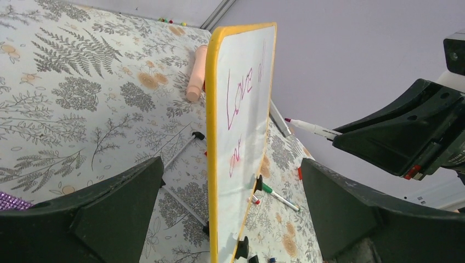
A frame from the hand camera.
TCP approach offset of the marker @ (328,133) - 3 inches
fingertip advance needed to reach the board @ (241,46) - 4 inches
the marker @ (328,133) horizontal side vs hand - Right
